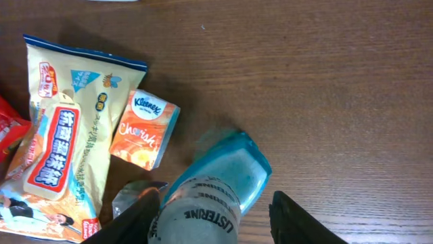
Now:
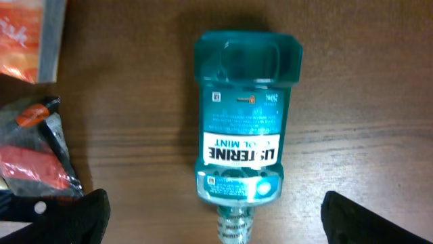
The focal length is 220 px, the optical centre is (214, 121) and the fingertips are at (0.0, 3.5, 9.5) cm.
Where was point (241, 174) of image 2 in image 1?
out of view
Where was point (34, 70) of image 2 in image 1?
[152, 162]
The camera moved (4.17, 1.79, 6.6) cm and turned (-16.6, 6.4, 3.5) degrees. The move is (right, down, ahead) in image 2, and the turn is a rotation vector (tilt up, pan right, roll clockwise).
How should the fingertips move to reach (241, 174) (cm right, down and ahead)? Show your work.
Match in image 1: out of view, so can't triangulate
Depth: about 16.6 cm
Right of the camera = (x - centre x) * depth / focal length = (241 - 214) * 16.6 / 220 = 2.0 cm
Down from the camera = (y - centre y) * depth / focal length = (174 - 121) * 16.6 / 220 = 4.0 cm
From the fingertips = (right, down, depth) - fingertips = (2.0, 4.0, 16.6) - (0.0, 3.5, 9.5) = (2.0, 0.5, 7.1) cm
Would closing now pinch that exact spot? no
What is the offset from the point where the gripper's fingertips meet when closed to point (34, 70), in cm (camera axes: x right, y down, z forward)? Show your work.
Match in image 1: (152, 162)
Lens distortion: small
With the camera's turn undone = (152, 162) rotated by (16.6, -6.4, -3.5) degrees = (126, 103)
Parallax in x = 126 - 34 = 92 px
Pixels from centre = 126 - 214 = -88 px
Depth = (focal length * move right - pixels from centre * move ahead) / parallax = (220 * 4.17 - (-88) * 6.6) / 92 = (917.4 - (-580.8)) / 92 = 1498.2 / 92 = 16.3 cm
Right of the camera: about -13.5 cm
Down from the camera: about -3.8 cm
From the fingertips = (right, down, depth) - fingertips = (-13.5, -3.8, 16.3) - (0.0, 3.5, 9.5) = (-13.5, -7.3, 6.8) cm
Would closing now pinch that exact spot? no
